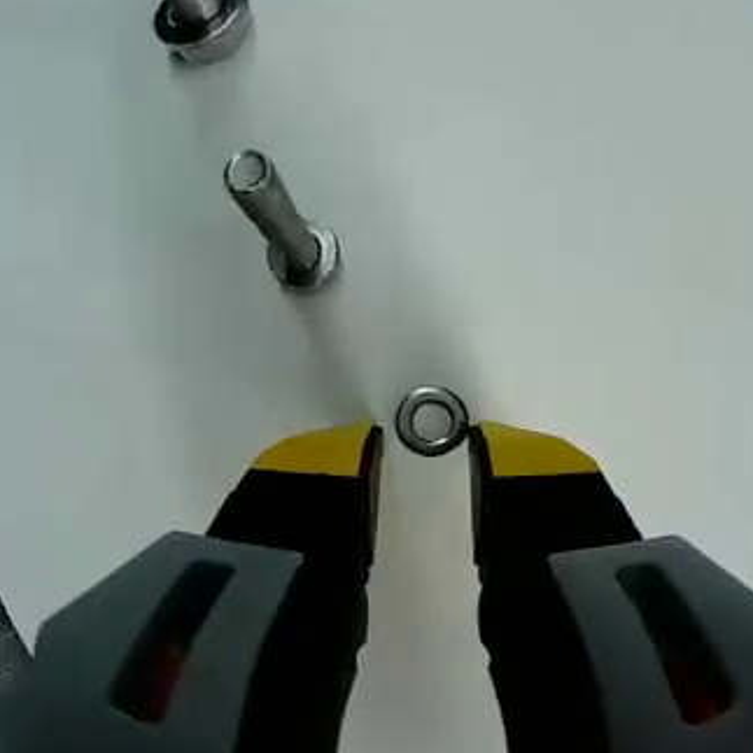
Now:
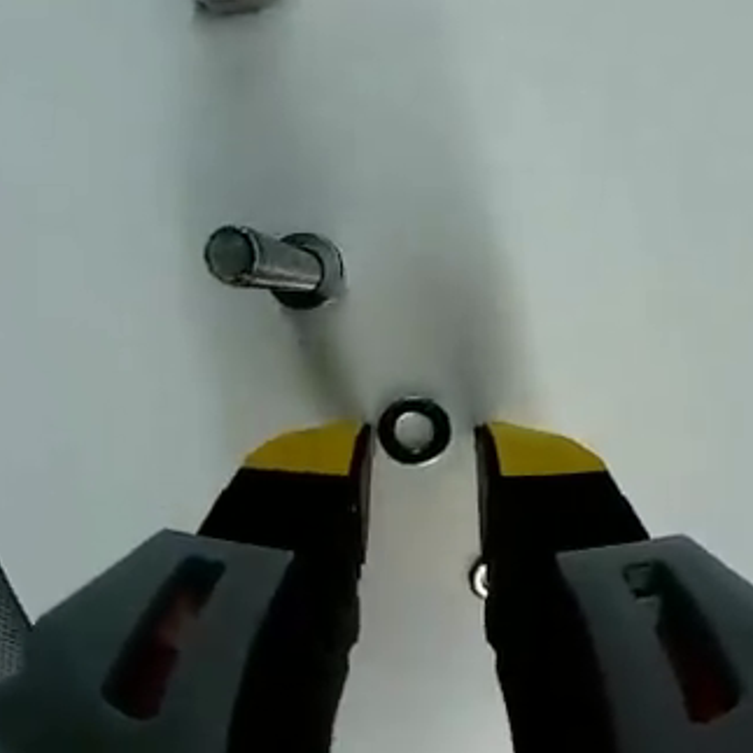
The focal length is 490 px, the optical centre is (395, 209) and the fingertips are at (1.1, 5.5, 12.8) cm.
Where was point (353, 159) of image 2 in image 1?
[330, 166]
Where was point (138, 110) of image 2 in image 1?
[127, 152]
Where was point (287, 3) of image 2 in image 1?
[251, 49]
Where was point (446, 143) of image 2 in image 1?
[409, 143]
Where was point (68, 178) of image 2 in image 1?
[64, 219]
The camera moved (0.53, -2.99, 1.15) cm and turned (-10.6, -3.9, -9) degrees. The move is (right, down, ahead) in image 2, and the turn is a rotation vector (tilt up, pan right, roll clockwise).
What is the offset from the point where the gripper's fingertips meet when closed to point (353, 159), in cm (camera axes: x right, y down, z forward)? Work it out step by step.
Same point in image 1: (330, 166)
Lens distortion: small
Without the rotation = (330, 166) rotated by (10.6, 3.9, 9) degrees = (377, 66)
Disparity in y = 66 − 159 = -93 px
Pixels from centre = 66 − 209 = -143 px
Depth = (focal length × move down − pixels from centre × move ahead) ÷ disparity = (490 × (-2.99) − (-143) × 1.15) ÷ (-93) = (-1465.1 − (-164.45)) ÷ (-93) = -1300.65 ÷ (-93) = 14.0 cm
Right of the camera = (x − centre x) × depth ÷ focal length = (353 − 395) × 14.0 ÷ 490 = -1.2 cm
Down from the camera = (y − centre y) × depth ÷ focal length = (159 − 209) × 14.0 ÷ 490 = -1.4 cm
From the fingertips = (right, down, depth) − fingertips = (-1.2, -1.4, 14.0) − (1.1, 5.5, 12.8) = (-2.3, -6.9, 1.2) cm
Would the fingertips close on that exact spot? no
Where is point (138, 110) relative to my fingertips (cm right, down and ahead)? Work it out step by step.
Same point in image 1: (127, 152)
Lens distortion: noticeable, but triangulation still works here
Without the rotation = (127, 152) rotated by (10.6, 3.9, 9) degrees = (177, 21)
Disparity in y = 21 − 110 = -89 px
Pixels from centre = 21 − 209 = -188 px
Depth = (focal length × move down − pixels from centre × move ahead) ÷ disparity = (490 × (-2.99) − (-188) × 1.15) ÷ (-89) = (-1465.1 − (-216.2)) ÷ (-89) = -1248.9 ÷ (-89) = 14.0 cm
Right of the camera ≈ -8.3 cm
Down from the camera ≈ -3.2 cm
From the fingertips = (right, down, depth) − fingertips = (-8.3, -3.2, 14.0) − (1.1, 5.5, 12.8) = (-9.4, -8.7, 1.2) cm
Would the fingertips close on that exact spot? no
